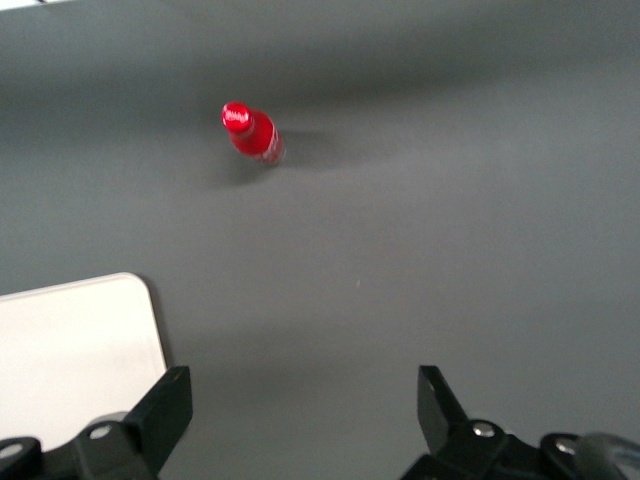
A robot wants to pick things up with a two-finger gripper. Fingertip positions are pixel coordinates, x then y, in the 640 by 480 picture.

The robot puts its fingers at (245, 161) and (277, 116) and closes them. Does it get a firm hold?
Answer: No

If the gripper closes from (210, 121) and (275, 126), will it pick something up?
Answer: Yes

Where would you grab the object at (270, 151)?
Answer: [[207, 127], [278, 131]]

